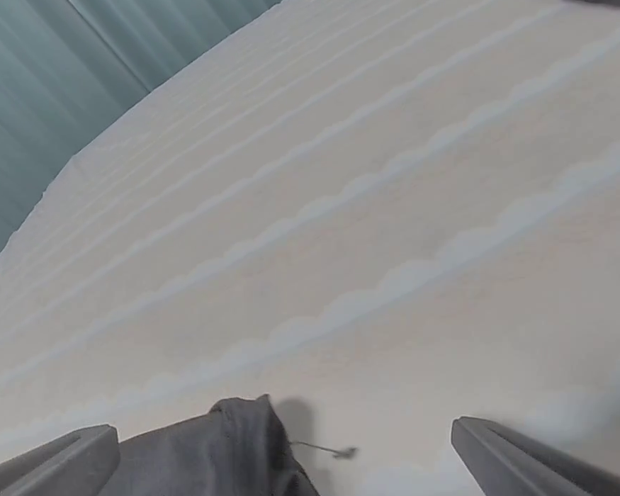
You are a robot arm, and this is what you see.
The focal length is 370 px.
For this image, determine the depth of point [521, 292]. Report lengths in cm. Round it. approximately 13 cm
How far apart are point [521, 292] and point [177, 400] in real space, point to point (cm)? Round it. approximately 17 cm
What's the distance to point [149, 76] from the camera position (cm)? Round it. approximately 134 cm
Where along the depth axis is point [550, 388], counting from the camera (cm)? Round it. approximately 10 cm
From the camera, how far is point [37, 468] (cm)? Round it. approximately 6 cm
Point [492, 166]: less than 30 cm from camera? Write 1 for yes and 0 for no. 1
